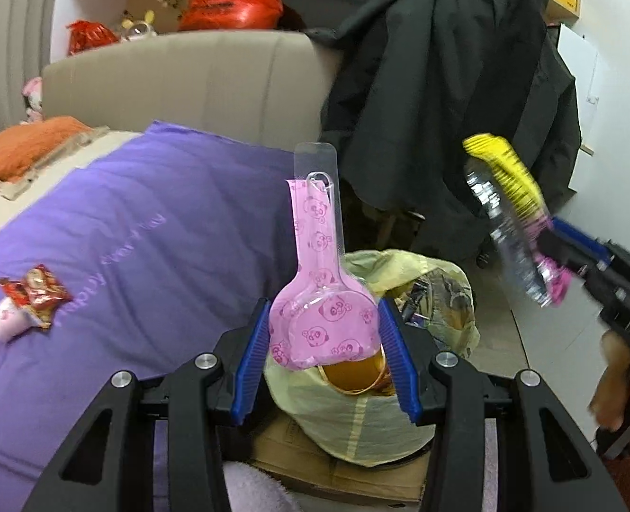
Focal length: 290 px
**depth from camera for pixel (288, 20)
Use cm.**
95.3 centimeters

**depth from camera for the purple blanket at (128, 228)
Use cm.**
41.1 centimeters

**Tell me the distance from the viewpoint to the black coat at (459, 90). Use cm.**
45.0 centimeters

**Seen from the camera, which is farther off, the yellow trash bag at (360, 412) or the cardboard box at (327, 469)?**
the cardboard box

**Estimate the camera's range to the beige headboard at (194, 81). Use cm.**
70.1 centimeters

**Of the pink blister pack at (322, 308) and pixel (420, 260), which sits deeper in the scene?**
pixel (420, 260)

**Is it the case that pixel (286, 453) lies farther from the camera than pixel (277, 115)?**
nope

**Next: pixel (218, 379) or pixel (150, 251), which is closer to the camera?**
pixel (218, 379)

